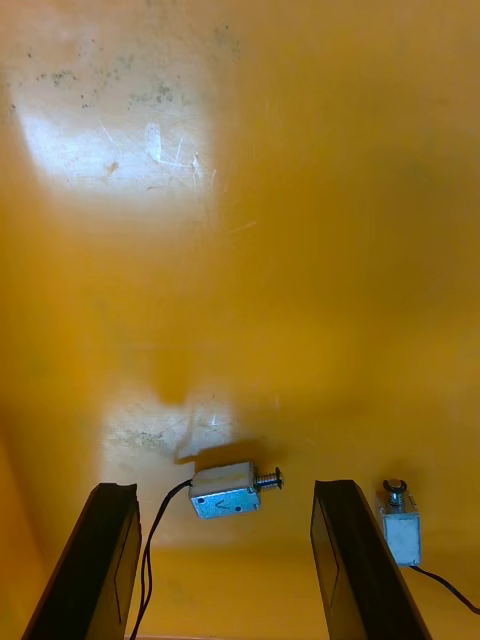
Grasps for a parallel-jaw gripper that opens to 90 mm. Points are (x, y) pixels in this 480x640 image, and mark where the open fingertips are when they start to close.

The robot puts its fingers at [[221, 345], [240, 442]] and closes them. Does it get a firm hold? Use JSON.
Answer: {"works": false, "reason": "misses"}

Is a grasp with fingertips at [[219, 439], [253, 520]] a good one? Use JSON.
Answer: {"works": true}

